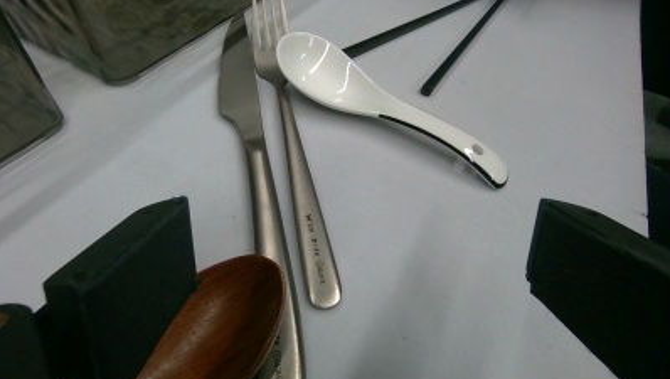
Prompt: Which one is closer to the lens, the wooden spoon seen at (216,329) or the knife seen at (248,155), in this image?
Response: the wooden spoon

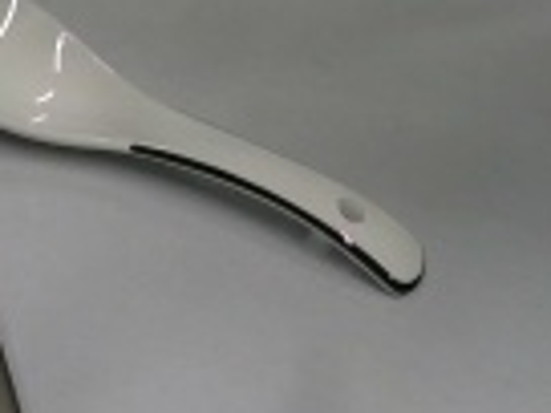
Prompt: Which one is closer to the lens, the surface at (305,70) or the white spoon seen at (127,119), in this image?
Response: the white spoon seen at (127,119)

